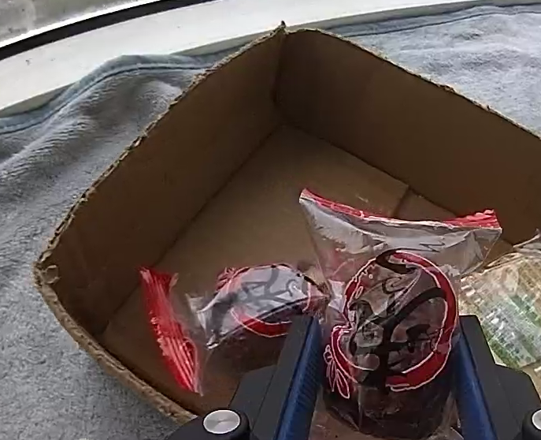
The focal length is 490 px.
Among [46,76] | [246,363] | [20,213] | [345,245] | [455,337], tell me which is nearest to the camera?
[455,337]

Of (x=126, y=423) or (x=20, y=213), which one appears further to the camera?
(x=20, y=213)

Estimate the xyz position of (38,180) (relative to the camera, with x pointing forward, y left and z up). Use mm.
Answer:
(227, 120, 19)

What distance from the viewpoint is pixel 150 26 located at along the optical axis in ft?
0.898

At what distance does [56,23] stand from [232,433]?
0.873ft

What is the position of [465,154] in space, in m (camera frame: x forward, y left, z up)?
(0.215, -0.092, 0.031)

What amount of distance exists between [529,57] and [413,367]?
1.109ft

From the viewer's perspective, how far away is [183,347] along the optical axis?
0.159 meters

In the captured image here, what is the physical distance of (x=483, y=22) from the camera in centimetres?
35.6

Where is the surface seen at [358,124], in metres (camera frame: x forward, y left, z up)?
(0.236, -0.043, 0.047)

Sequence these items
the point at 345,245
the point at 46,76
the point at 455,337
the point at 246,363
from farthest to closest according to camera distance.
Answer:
the point at 46,76 > the point at 246,363 > the point at 345,245 > the point at 455,337

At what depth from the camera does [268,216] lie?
0.225m

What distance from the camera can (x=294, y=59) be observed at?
0.226 metres

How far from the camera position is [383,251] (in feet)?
0.393

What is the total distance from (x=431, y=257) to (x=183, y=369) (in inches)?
3.46

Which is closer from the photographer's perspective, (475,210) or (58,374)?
(58,374)

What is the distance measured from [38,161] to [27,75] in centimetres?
6.1

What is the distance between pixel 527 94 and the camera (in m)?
0.309

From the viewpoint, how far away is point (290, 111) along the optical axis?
0.249 metres

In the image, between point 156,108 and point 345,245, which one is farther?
point 156,108

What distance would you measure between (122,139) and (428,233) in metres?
0.181

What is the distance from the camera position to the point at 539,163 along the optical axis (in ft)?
0.646

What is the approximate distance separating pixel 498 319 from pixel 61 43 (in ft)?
0.894
